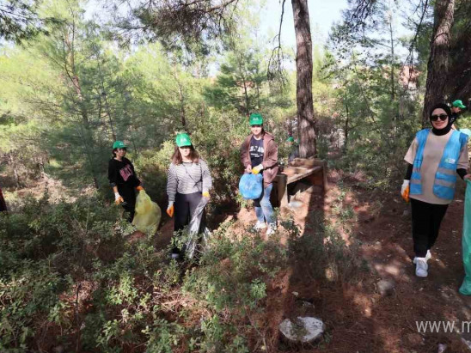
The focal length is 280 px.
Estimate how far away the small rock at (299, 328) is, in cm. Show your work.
Opposite edges: (278, 328), (325, 328)
Actual span: about 33.6 cm
Apparent span = 325 - 278 = 47 px
Distance from the camera = focal length * actual span / apparent span = 280 * 33.6 / 47 = 200.2 cm
